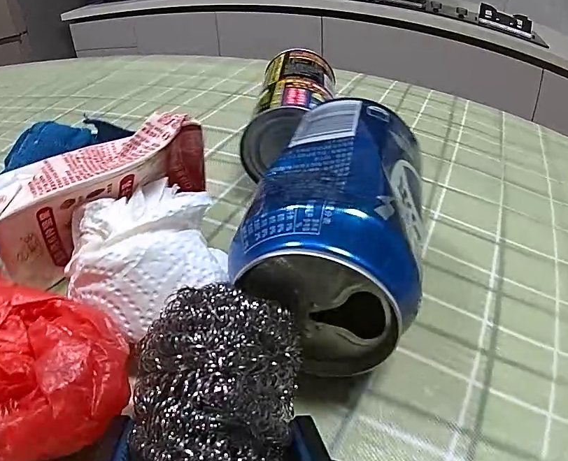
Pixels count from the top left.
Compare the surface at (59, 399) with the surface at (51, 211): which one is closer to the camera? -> the surface at (59, 399)
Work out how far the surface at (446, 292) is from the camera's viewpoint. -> 17.8 centimetres
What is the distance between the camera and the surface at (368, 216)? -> 12.2 centimetres
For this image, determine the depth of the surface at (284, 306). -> 12.4 centimetres
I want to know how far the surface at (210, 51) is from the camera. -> 166.5 centimetres
